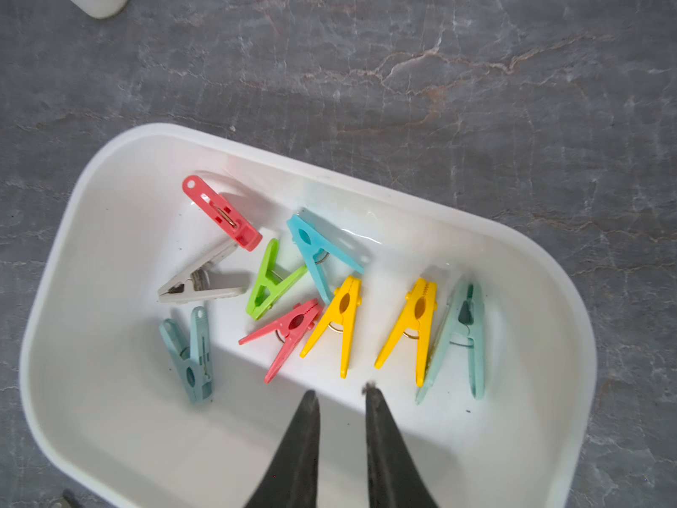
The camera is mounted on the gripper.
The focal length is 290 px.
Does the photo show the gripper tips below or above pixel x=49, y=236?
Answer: Below.
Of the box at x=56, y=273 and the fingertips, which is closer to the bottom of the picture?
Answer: The fingertips.
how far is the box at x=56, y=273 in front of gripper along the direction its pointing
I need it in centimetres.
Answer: 6.0
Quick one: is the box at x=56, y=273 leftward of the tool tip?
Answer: Yes.
